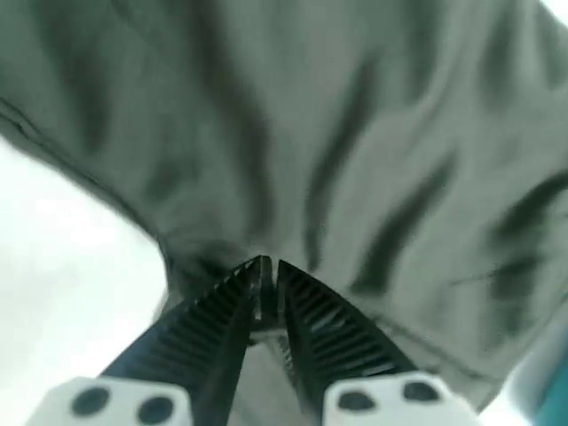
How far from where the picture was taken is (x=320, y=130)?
0.484ft

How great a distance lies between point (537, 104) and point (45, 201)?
0.18 m

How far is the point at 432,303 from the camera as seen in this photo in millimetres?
157

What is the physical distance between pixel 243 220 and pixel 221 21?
0.07 m

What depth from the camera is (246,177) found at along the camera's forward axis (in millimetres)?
145

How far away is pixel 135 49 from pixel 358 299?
0.12 m

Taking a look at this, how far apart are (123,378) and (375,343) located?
5.4 centimetres

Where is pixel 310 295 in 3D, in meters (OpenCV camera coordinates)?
(0.005, 0.023, 0.112)

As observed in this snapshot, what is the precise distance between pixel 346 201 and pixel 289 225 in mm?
23

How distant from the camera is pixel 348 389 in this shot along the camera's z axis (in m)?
0.07

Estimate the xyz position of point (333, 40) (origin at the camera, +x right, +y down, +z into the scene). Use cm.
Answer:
(1.5, -6.3, 14.5)

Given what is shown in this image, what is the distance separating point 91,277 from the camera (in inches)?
5.56

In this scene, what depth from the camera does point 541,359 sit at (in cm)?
16.5

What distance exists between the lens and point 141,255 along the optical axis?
0.468 feet

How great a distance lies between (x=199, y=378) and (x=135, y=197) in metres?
0.08

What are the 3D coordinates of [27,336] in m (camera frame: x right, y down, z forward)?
(-0.093, 0.043, 0.140)

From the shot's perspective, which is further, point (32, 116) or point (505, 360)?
point (505, 360)

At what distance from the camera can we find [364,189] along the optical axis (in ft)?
0.50

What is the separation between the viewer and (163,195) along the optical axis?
5.58 inches
